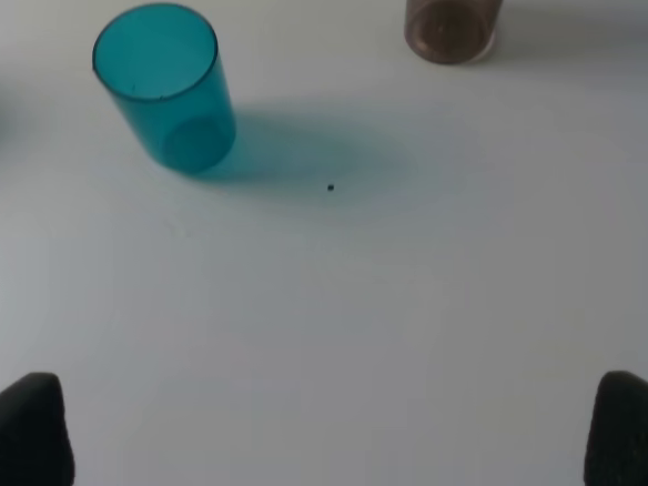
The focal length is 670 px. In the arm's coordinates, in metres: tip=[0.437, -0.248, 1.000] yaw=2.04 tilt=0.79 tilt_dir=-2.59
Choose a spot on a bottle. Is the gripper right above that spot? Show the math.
Bottle: at (453, 10)
Spot straight below the gripper: (331, 465)
Gap right in the picture ≈ 0.087 m
Gap up in the picture ≈ 0.278 m
Picture right, in the arm's axes = (cos(yaw), sin(yaw)) = (cos(2.04), sin(2.04)) = (-0.452, 0.892)
Picture up, in the arm's axes = (-sin(yaw), cos(yaw)) = (-0.892, -0.452)
Move = gap right · picture right + gap up · picture up = 0.087 · (-0.452, 0.892) + 0.278 · (-0.892, -0.452) = (-0.287, -0.048) m
Target = tip + move = (0.437, -0.248) + (-0.287, -0.048) = (0.150, -0.296) m
Distance to move = √((-0.287)² + (-0.048)²) = 0.291 m
Lined up (within 0.02 m)? 0.291 ≥ 0.02, so no
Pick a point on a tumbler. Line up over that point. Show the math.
Tumbler: at (165, 85)
Spot straight below the gripper: (331, 465)
Gap right in the picture ≈ -0.107 m
Gap up in the picture ≈ 0.245 m
Picture right, in the arm's axes = (cos(yaw), sin(yaw)) = (cos(2.04), sin(2.04)) = (-0.452, 0.892)
Picture up, in the arm's axes = (-sin(yaw), cos(yaw)) = (-0.892, -0.452)
Move = gap right · picture right + gap up · picture up = -0.107 · (-0.452, 0.892) + 0.245 · (-0.892, -0.452) = (-0.170, -0.206) m
Target = tip + move = (0.437, -0.248) + (-0.170, -0.206) = (0.267, -0.454) m
Distance to move = √((-0.170)² + (-0.206)²) = 0.267 m
Lined up to begin with (within 0.02 m)? 0.267 ≥ 0.02, so no
